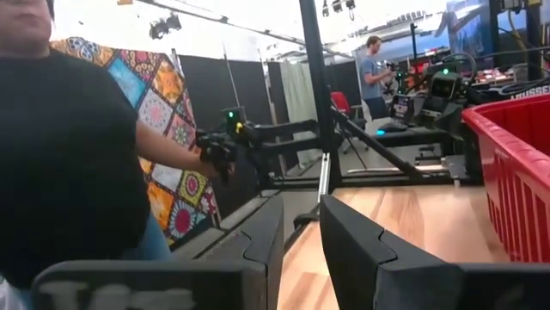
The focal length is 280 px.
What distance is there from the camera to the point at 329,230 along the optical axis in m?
0.093

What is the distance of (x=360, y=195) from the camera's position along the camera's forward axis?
745 mm

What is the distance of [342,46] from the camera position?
4.908 meters

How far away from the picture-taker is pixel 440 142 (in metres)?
1.108

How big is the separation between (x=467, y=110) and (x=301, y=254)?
1.285 feet

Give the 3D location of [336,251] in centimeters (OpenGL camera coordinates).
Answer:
(1.9, -3.0, -8.7)

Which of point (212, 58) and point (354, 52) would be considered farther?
point (354, 52)

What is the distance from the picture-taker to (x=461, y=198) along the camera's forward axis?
2.008ft

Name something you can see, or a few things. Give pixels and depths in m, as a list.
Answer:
- person [70,147]: 0.632 m

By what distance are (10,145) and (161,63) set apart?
2.079 meters

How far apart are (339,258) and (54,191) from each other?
747 mm

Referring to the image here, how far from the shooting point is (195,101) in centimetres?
278.2

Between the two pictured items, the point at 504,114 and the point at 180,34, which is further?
the point at 180,34

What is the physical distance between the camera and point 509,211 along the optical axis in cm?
34.1

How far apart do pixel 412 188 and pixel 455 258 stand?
1.056ft

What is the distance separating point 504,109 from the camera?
18.56 inches

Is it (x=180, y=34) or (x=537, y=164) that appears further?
(x=180, y=34)

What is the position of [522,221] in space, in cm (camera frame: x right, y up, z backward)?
(25.9, -6.7, -28.9)
